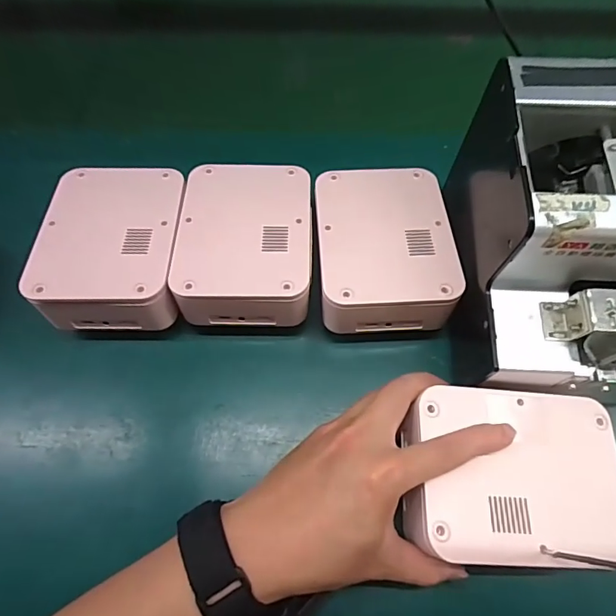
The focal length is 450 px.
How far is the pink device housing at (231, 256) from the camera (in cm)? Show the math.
Endpoints: (239, 164), (239, 325)
Real size: about 12.4 cm
Apparent size = 325 - 164 = 161 px
Distance = focal length * real size / apparent size = 450 * 12.4 / 161 = 34.7 cm
